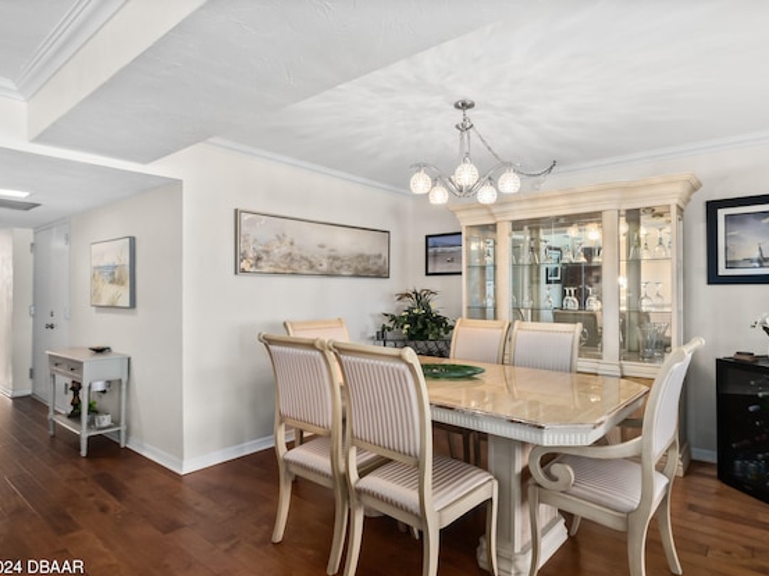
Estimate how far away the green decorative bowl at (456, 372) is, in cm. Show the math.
Endpoints: (422, 371), (484, 371)
Actual span: about 35.0 cm
Span in the image = 484 - 422 = 62 px
Focal length: about 470 px
Depth = focal length * actual span / span in the image = 470 * 35.0 / 62 = 265.3 cm
